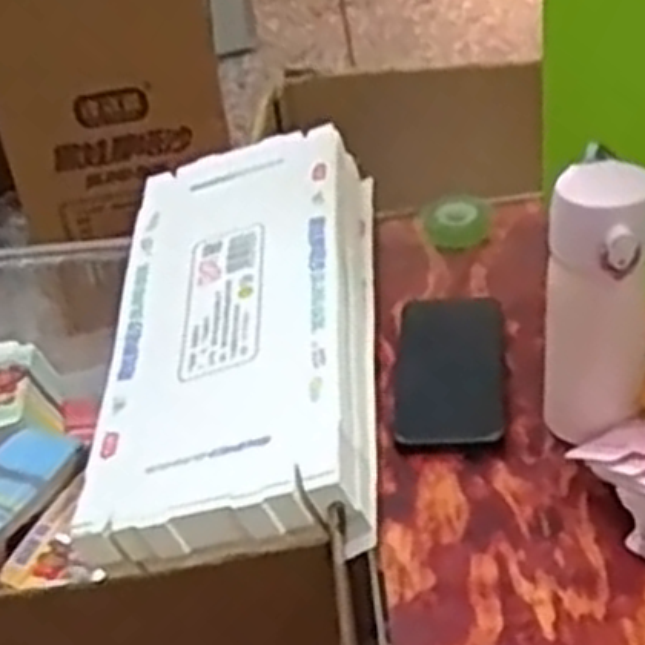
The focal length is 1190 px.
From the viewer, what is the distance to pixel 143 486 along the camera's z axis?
0.80 meters

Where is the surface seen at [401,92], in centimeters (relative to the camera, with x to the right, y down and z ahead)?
(9.3, -26.8, 140.9)

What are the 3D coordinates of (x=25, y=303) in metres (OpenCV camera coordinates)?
(-0.298, -0.018, 1.205)

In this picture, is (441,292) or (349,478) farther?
(441,292)

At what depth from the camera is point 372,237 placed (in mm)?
1006

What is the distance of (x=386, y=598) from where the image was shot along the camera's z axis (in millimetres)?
723

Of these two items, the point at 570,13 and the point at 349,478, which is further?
the point at 570,13

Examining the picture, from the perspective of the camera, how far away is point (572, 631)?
2.246ft

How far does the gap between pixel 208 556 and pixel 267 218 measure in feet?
1.08

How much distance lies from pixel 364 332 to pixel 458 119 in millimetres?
585

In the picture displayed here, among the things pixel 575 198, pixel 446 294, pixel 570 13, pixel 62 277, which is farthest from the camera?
pixel 62 277

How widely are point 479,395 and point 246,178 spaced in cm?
29.7

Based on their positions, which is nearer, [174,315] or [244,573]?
[244,573]

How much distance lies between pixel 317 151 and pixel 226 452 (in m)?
0.35

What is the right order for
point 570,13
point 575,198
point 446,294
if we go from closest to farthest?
point 575,198 < point 570,13 < point 446,294

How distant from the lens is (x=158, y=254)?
3.359ft

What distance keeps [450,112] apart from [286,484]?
2.547 ft

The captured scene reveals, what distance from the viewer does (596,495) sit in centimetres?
76.8

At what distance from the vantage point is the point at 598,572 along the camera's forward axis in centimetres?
71.8

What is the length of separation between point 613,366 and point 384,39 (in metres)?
1.92

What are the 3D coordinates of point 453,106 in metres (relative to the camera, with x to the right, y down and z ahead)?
(0.155, -0.253, 1.412)

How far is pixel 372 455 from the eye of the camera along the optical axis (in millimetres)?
802

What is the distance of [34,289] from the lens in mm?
1194
